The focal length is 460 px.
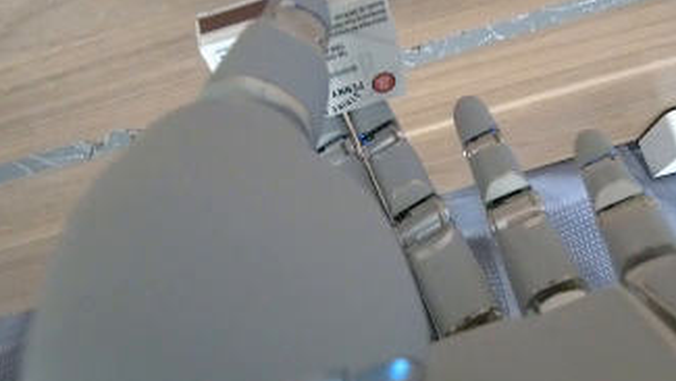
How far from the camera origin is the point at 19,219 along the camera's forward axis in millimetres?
377

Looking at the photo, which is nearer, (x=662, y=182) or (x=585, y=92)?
(x=585, y=92)

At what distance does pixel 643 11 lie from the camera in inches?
10.38

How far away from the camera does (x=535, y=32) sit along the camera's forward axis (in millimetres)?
267

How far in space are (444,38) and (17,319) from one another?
57.9 centimetres

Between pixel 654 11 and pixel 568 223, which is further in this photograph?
pixel 568 223

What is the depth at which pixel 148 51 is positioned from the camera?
0.777 ft

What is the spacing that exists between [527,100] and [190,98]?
0.238 metres

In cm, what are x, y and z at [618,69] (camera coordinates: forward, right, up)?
(32.7, 21.5, 8.5)

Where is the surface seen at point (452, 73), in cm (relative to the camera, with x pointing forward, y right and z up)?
(29.5, 7.5, 6.9)

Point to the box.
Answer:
(360, 15)

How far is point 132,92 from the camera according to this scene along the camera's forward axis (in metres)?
0.262

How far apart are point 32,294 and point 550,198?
560 mm

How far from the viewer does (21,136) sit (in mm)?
283

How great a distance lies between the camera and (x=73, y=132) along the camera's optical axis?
288 millimetres

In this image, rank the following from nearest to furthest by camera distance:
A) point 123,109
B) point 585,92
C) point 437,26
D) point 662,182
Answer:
point 437,26 < point 123,109 < point 585,92 < point 662,182

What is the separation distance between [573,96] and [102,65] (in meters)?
0.318

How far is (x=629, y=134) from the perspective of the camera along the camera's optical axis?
17.96 inches
